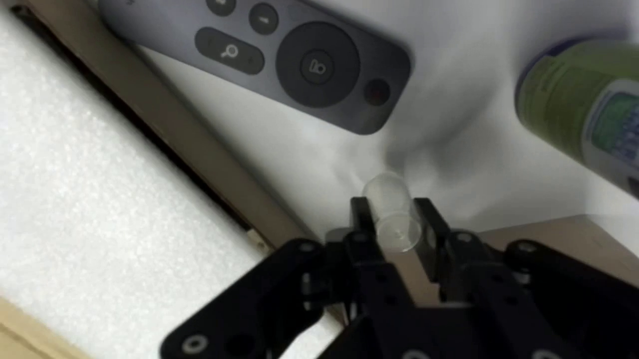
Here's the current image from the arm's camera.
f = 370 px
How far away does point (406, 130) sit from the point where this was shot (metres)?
Approximately 0.19 m.
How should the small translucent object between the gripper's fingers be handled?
It should be held with gentle, even pressure so that it is neither crushed nor dropped.
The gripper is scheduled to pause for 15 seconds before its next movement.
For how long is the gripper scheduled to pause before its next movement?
The gripper is scheduled to pause for 15 seconds.
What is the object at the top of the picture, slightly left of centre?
A remote control
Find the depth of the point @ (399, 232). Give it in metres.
Approximately 0.14 m.
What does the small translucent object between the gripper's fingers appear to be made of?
Clear plastic or glass
